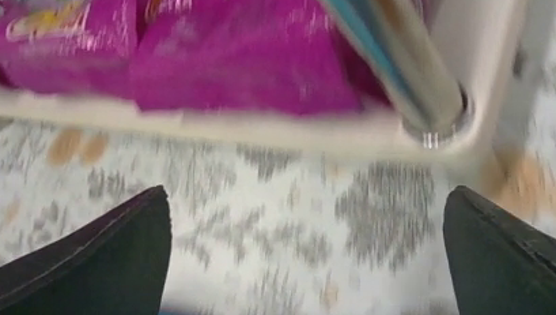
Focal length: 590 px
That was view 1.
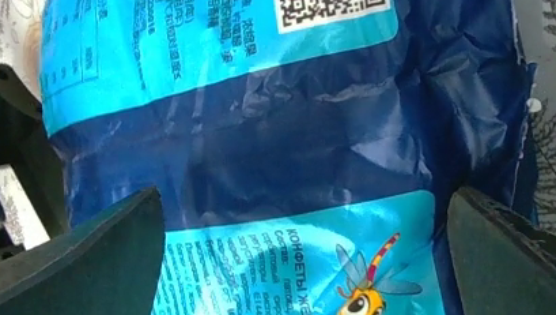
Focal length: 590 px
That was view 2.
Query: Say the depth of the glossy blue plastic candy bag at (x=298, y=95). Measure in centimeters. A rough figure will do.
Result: 14 centimetres
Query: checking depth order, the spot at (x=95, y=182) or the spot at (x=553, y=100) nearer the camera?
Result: the spot at (x=553, y=100)
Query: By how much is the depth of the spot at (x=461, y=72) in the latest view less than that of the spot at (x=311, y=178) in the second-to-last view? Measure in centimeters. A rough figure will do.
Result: 22 centimetres
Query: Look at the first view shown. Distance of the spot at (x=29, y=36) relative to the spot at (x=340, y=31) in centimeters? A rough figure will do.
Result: 20 centimetres
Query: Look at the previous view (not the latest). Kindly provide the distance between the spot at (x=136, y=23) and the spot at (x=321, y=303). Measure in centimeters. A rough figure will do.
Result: 16 centimetres
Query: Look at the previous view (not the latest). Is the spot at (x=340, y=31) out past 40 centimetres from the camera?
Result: no
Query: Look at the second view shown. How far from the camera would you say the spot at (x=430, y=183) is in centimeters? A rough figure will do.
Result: 12 centimetres
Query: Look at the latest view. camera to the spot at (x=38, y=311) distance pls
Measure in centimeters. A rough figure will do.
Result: 8 centimetres
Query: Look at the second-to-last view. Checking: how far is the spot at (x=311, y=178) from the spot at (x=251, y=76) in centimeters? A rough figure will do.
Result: 12 centimetres
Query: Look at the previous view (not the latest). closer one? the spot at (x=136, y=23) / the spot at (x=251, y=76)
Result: the spot at (x=251, y=76)
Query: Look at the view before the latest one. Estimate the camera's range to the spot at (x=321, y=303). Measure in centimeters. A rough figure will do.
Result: 30 centimetres
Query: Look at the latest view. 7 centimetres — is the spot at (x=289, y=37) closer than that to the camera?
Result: no
